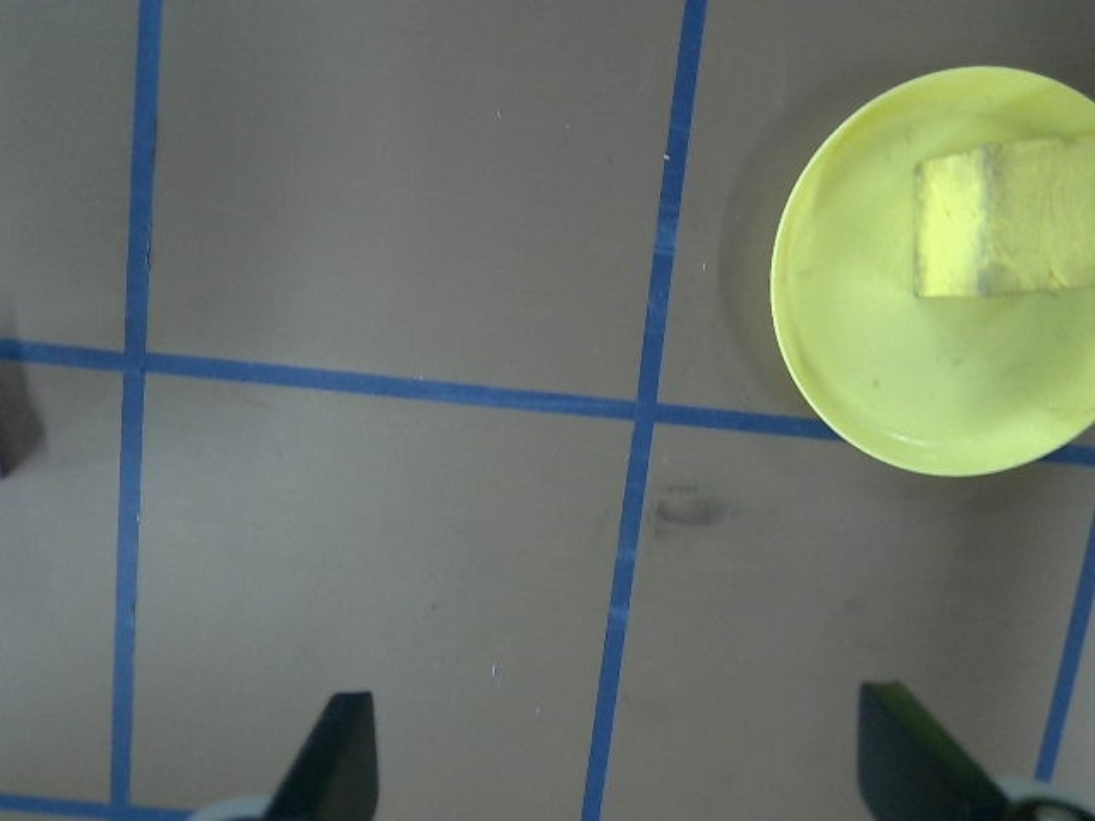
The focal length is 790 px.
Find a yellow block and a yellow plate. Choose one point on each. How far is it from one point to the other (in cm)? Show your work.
Yellow block: pixel (1005, 212), depth ≈ 31.1 cm
Yellow plate: pixel (936, 385), depth ≈ 38.0 cm
Difference across the image ≈ 6.6 cm
Depth difference = 38.0 - 31.1 = 6.9 cm
Total distance = √(difference across the image² + depth difference²) = √(6.6² + 6.9²) = 9.5 cm
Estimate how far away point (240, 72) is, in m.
0.353
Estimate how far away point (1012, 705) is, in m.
0.412
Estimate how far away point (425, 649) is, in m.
0.398
